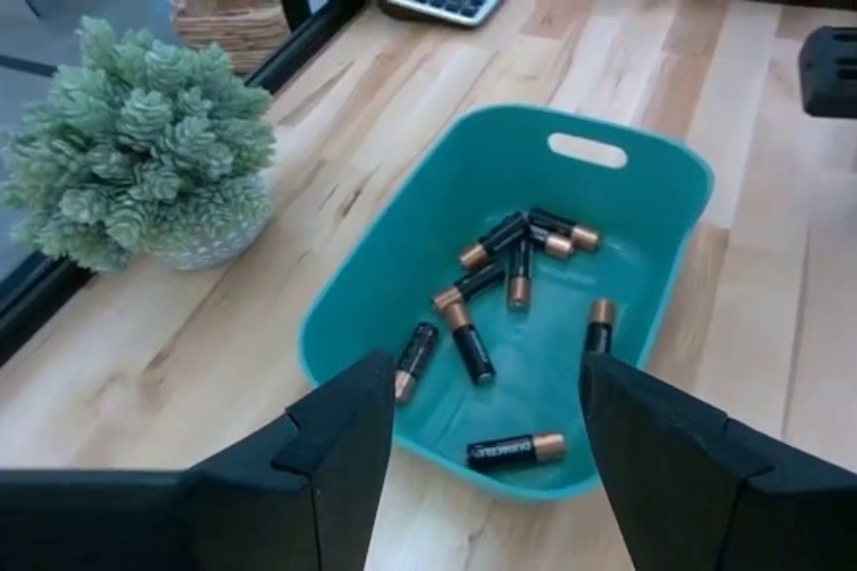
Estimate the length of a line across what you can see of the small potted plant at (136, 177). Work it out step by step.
True size ~ 13.0 cm
Opposite edges: (117, 268), (166, 45)
Size in pixels = sqrt((166 - 117)**2 + (268 - 45)**2) = 228 px
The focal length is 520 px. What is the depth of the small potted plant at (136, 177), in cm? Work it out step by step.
Distance = focal length * true size / size in pixels = 520 * 13.0 / 228 = 29.6 cm
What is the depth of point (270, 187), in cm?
41.0
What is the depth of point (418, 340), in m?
0.297
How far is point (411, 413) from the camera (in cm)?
28.4
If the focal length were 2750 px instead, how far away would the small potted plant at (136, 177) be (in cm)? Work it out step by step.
Distance = focal length * true size / size in pixels = 2750 * 13.0 / 228 = 156.8 cm
